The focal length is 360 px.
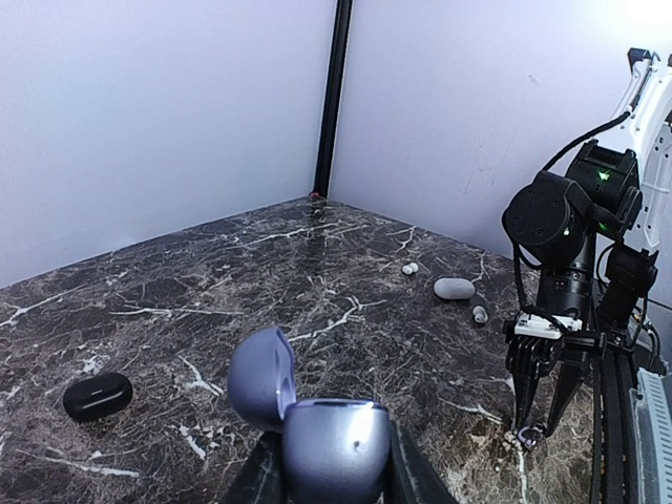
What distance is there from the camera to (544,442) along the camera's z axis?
10.69 inches

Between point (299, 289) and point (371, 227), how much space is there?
0.321 meters

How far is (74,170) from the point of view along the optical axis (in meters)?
0.458

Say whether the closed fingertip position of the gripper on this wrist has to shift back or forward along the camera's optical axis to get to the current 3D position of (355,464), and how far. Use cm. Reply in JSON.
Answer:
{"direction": "back", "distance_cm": 2.1}

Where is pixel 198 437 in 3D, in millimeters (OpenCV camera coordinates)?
(-105, 149, 255)

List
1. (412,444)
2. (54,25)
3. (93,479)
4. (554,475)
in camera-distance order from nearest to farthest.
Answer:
(412,444) < (93,479) < (554,475) < (54,25)

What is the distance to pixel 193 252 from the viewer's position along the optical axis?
561mm

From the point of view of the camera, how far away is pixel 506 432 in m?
0.287

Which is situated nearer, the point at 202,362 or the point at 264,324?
the point at 202,362

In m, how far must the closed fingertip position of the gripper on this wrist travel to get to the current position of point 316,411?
0.023

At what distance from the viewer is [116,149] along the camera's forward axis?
1.670 ft

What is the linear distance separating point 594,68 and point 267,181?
0.799 metres

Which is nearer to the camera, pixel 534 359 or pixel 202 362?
pixel 534 359

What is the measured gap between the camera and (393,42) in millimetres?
791

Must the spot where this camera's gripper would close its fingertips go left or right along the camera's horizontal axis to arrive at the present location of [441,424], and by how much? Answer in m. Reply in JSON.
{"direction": "right", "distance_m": 0.103}

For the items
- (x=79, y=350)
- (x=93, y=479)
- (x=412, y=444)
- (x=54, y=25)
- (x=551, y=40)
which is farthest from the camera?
(x=551, y=40)

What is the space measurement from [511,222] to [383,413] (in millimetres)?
252

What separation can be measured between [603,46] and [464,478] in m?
0.860

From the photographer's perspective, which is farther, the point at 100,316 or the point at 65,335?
the point at 100,316

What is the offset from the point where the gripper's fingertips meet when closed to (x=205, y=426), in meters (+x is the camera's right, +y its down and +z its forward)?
(-0.105, 0.090, 0.174)

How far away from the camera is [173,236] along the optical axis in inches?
23.96

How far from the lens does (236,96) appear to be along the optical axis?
0.683 m

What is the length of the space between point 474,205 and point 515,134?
0.634 feet

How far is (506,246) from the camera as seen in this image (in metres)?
0.776

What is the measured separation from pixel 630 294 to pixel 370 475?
1.977ft

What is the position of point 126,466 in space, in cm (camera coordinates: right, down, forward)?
(-15.3, 16.2, 21.2)

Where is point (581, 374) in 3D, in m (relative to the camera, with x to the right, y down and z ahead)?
(0.217, 0.102, 0.243)
